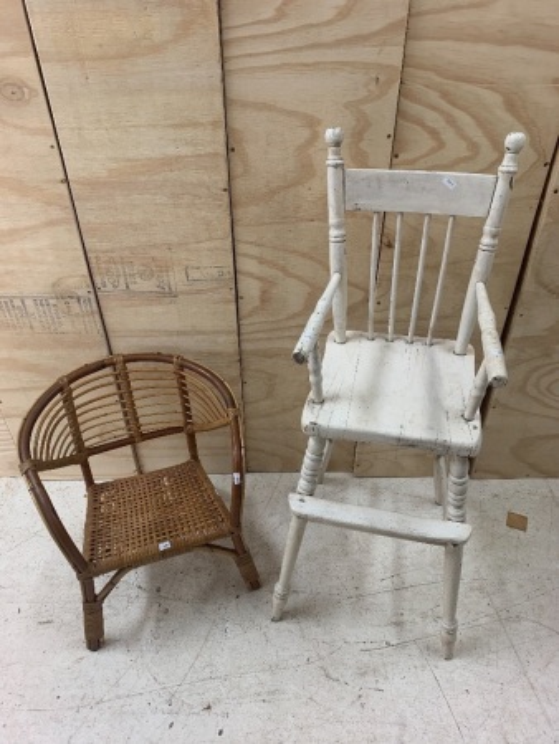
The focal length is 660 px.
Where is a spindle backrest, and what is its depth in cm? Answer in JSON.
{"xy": [427, 205], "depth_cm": 115.9}
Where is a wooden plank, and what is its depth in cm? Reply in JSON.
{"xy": [419, 192], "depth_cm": 115.3}
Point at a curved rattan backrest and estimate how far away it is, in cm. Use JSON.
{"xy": [123, 407], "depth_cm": 145.4}
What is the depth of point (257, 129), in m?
1.18
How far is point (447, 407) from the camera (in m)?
1.16
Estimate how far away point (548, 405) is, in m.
1.49
